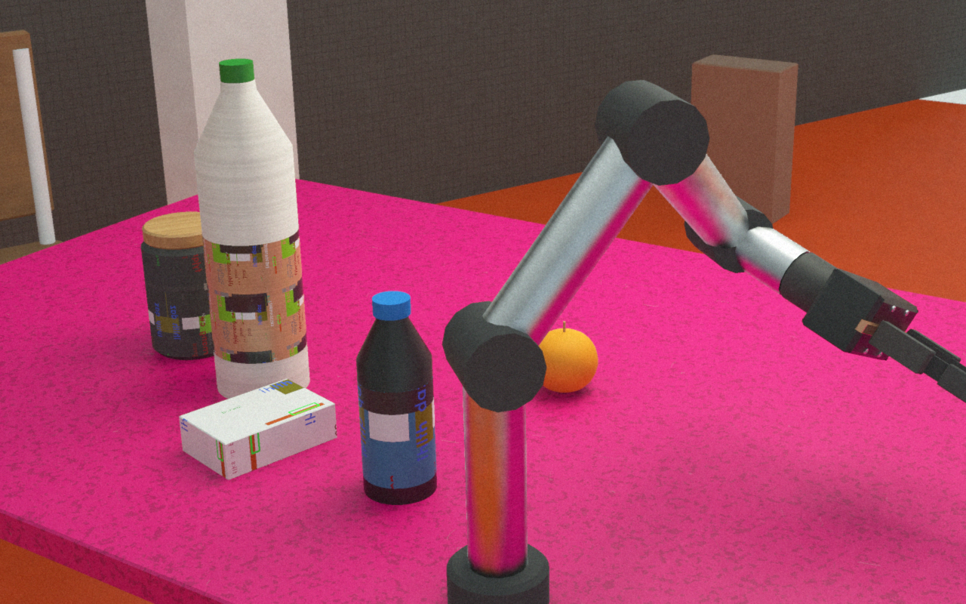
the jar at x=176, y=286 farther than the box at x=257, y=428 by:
0.6 feet
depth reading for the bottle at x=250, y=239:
4.1 feet
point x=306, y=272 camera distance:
5.4 feet
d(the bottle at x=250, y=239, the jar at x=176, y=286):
0.5 feet
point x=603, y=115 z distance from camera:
3.0 feet
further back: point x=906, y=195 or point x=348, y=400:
Point x=906, y=195
